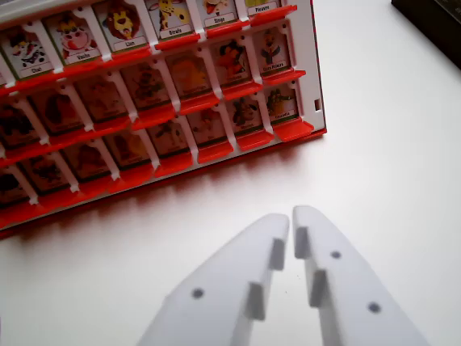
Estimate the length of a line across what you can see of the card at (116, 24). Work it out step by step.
Physical size ≈ 2.4 cm
Edges: (103, 31), (138, 15)
Apparent size = √((138 − 103)² + (31 − 15)²) = 38 px
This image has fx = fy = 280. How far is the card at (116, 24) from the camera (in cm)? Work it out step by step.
Distance from the camera = focal length × physical size ÷ apparent size = 280 × 2.4 ÷ 38 = 17.7 cm
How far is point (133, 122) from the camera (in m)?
0.187
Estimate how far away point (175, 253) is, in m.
0.217
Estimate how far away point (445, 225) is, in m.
0.219
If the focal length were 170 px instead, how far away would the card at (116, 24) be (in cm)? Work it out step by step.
Distance from the camera = focal length × physical size ÷ apparent size = 170 × 2.4 ÷ 38 = 10.7 cm
